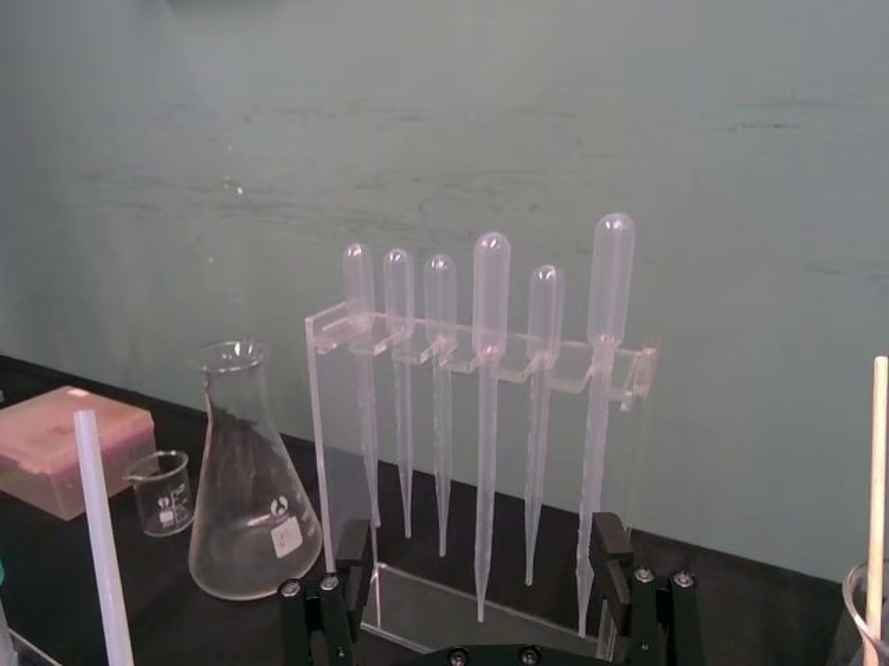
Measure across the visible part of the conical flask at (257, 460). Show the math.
Actual span ≈ 15.6 cm
Endpoints: (253, 598), (262, 345)
Span in pixels = √((262 - 253)² + (598 - 345)²) = 253 px
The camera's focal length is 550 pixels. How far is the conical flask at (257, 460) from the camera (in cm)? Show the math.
Distance from the camera = focal length × actual span / span in pixels = 550 × 15.6 / 253 = 33.9 cm
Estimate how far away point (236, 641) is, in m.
0.311
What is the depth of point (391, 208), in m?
0.700
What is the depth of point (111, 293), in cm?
101.9
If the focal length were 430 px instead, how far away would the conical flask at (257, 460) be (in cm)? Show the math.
Distance from the camera = focal length × actual span / span in pixels = 430 × 15.6 / 253 = 26.5 cm
